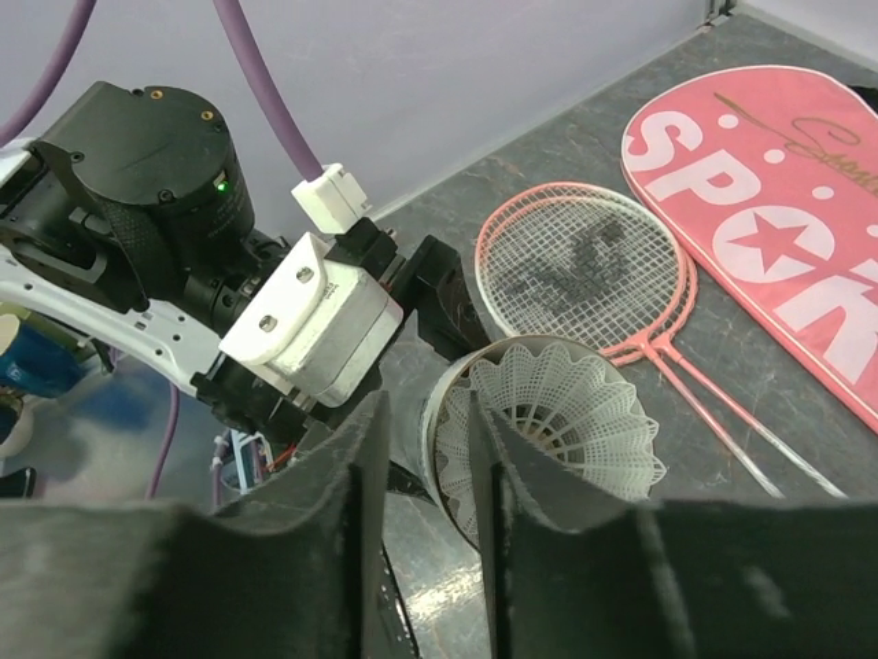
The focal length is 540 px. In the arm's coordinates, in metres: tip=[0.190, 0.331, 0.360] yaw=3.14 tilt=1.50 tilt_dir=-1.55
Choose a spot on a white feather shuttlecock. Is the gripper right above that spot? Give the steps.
White feather shuttlecock: at (578, 408)
Where the gripper would land: (430, 407)
Gap right in the picture ≈ 0.038 m
Gap up in the picture ≈ 0.007 m
Picture right, in the arm's axes = (cos(yaw), sin(yaw)) = (cos(3.14), sin(3.14)) = (-1.000, 0.002)
Picture up, in the arm's axes = (-sin(yaw), cos(yaw)) = (-0.002, -1.000)
Move = gap right * picture right + gap up * picture up = 0.038 * (-1.000, 0.002) + 0.007 * (-0.002, -1.000) = (-0.038, -0.007) m
Goal = tip + move = (0.190, 0.331) + (-0.038, -0.007) = (0.152, 0.324) m
Length of the move = sqrt((-0.038)^2 + (-0.007)^2) = 0.039 m
Lined up (within 0.02 m)? 0.039 >= 0.02, so no
